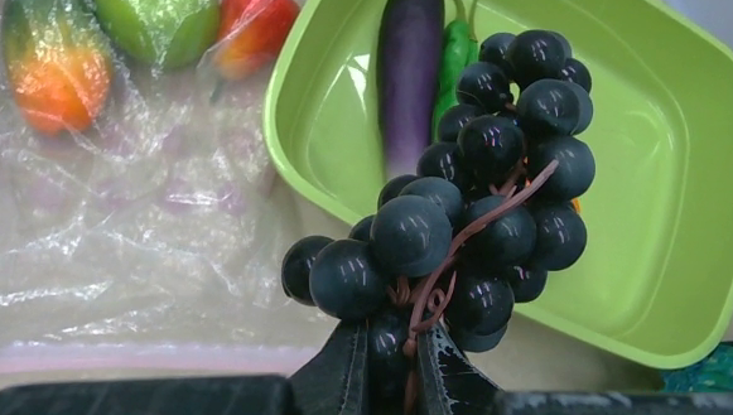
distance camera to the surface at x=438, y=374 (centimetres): 9.4
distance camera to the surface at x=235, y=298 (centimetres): 30.9
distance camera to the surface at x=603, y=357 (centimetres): 42.4
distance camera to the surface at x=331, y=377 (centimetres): 9.3
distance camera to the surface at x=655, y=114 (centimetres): 48.3
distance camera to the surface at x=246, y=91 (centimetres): 42.0
